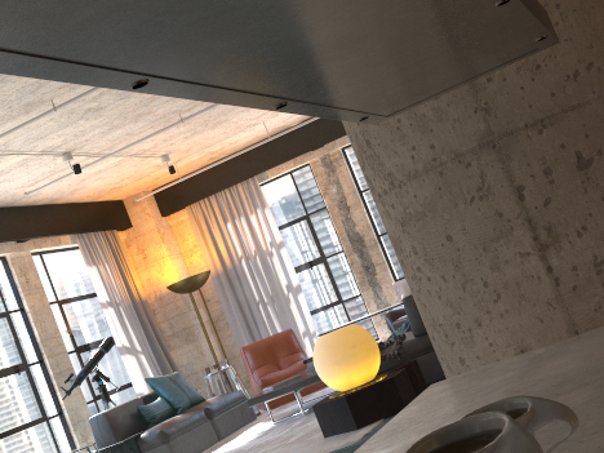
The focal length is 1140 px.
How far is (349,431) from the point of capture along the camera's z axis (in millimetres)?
7623

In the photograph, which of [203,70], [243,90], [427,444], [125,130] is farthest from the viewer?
[125,130]

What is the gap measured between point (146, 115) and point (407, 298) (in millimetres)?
3697

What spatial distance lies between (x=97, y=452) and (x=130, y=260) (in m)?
5.96

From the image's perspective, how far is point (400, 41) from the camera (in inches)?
86.2

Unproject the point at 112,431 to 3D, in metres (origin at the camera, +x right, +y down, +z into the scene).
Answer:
(-1.75, 1.90, 10.56)

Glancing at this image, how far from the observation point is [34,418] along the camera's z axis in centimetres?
1227

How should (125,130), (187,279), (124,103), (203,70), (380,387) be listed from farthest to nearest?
(187,279), (125,130), (124,103), (380,387), (203,70)

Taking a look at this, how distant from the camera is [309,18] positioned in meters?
1.74

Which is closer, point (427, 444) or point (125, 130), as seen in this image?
point (427, 444)

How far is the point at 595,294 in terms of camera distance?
10.7 ft

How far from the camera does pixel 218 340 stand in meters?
14.8

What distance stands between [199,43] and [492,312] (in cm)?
196

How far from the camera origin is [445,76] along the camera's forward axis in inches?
111

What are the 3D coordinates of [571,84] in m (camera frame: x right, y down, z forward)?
(0.77, -0.41, 3.29)

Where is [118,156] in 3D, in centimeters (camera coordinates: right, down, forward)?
(-200, -76, 1241)

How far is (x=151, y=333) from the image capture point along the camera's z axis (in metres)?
14.8

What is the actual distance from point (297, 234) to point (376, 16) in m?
13.5

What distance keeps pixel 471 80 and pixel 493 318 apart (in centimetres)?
75

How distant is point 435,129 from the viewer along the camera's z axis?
3.39 metres

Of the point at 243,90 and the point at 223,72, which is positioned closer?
the point at 223,72

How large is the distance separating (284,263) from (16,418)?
4520 mm

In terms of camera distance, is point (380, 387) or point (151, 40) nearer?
point (151, 40)
